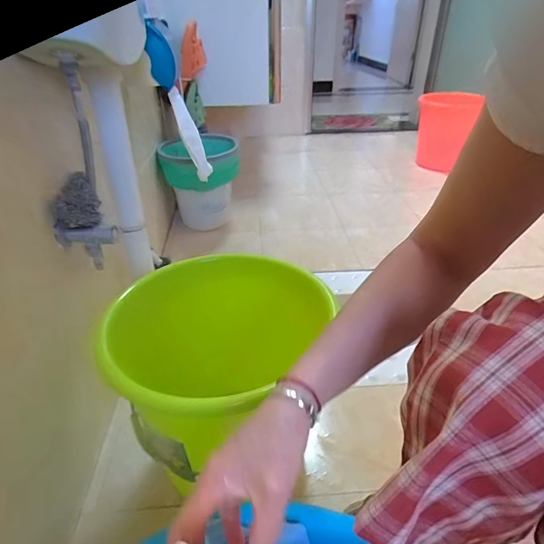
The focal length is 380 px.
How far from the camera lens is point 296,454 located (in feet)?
0.889

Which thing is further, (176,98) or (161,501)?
(176,98)

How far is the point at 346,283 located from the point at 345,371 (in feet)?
2.567

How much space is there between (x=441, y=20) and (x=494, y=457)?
249.3cm

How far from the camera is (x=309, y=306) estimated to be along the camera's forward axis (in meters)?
0.683

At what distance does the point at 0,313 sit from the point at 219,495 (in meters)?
0.398

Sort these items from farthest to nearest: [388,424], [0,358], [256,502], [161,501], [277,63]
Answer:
1. [277,63]
2. [388,424]
3. [161,501]
4. [0,358]
5. [256,502]

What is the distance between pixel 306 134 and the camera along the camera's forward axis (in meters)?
2.305

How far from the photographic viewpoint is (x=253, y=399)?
39.7cm

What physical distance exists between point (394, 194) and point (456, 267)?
1.306 metres

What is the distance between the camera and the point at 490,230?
0.331 m

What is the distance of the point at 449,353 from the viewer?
237mm

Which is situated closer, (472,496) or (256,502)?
(472,496)

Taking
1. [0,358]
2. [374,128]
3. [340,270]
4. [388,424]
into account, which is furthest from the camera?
[374,128]

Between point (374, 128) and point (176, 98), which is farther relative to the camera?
point (374, 128)

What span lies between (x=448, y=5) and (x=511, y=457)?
2.431 meters

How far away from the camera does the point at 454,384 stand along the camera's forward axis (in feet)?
0.711

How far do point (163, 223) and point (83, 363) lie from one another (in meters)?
0.927

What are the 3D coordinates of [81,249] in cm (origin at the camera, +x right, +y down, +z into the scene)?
(-28.8, -3.4, 57.3)

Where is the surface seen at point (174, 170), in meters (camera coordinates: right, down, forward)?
(-0.288, -0.300, 1.119)

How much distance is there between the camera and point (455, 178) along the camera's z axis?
0.331 meters

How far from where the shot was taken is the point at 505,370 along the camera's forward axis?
0.663 ft

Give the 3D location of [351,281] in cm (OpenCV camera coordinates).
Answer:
(23.2, 2.7, 109.8)
